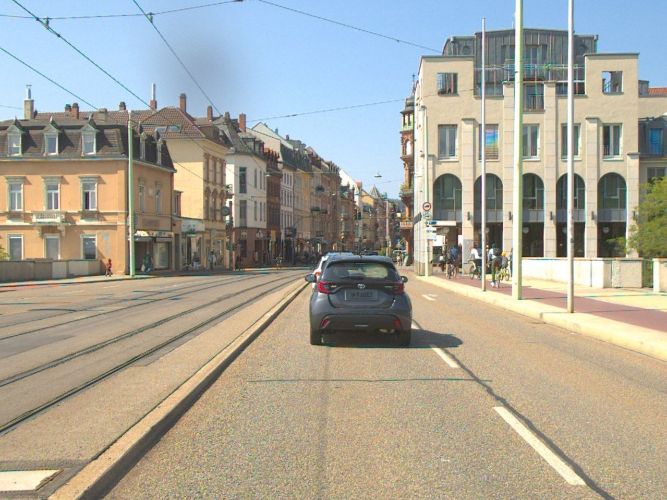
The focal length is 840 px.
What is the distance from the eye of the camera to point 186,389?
29.8ft

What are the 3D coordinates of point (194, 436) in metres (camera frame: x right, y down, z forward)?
(-1.17, 1.50, 7.14)

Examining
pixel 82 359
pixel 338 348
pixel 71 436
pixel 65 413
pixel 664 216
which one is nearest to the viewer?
pixel 71 436

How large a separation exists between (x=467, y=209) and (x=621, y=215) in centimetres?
1075

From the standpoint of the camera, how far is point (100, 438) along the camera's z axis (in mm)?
6651

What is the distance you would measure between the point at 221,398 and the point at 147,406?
3.82 ft

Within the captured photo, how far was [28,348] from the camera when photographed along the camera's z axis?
1321 cm

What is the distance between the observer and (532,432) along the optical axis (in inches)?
287

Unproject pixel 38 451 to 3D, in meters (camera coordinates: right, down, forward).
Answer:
(-2.15, 1.40, 6.19)

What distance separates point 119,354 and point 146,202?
5512 cm

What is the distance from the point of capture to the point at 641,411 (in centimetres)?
840

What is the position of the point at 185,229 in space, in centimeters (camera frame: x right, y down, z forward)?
(-1321, -180, 7581)

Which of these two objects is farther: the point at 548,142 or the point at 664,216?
the point at 548,142

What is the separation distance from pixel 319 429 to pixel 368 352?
5944 mm

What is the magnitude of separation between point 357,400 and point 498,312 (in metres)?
15.1

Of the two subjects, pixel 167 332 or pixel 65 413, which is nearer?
pixel 65 413

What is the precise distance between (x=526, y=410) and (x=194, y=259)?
67925 millimetres

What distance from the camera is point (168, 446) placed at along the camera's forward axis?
22.3 feet

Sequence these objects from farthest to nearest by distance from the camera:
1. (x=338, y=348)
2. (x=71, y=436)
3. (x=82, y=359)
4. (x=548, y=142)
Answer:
(x=548, y=142) → (x=338, y=348) → (x=82, y=359) → (x=71, y=436)

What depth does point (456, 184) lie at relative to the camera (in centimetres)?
5918

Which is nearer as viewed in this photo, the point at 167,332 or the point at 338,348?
the point at 338,348

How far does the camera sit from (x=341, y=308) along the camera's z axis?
13826 millimetres

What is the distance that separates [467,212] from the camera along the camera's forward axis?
5870cm
